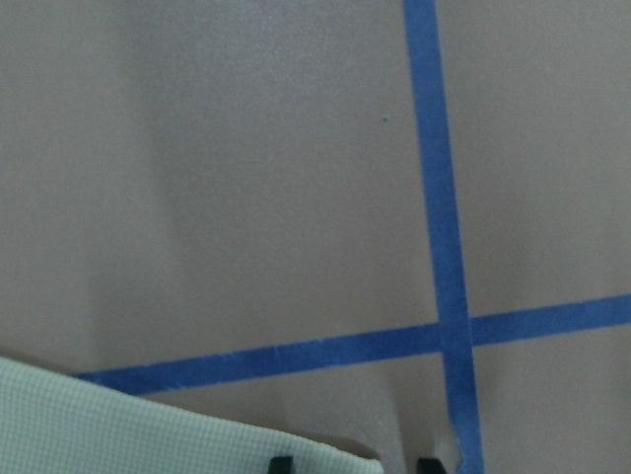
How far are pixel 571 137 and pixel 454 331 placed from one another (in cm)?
7.4

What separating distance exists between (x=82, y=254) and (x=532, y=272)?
147 mm

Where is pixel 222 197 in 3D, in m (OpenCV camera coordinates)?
(-0.030, -0.012, 0.147)

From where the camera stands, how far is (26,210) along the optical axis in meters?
0.145

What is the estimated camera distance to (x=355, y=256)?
14.9 cm

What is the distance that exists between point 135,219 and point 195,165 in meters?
0.026

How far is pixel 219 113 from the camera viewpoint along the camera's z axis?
0.145 meters

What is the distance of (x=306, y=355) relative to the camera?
0.496 ft

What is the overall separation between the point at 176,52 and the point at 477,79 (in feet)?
0.315

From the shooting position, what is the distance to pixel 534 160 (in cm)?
14.9

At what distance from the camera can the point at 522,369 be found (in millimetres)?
154

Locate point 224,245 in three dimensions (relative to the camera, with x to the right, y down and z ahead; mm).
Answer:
(-30, 3, 148)

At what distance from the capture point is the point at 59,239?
14.6cm

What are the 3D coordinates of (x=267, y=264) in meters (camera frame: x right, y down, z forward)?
(-0.016, 0.009, 0.149)

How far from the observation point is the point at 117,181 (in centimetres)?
14.6

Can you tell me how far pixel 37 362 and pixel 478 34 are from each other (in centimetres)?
17.8

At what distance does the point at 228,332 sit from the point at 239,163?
0.055 metres

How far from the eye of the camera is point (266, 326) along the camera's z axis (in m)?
0.150
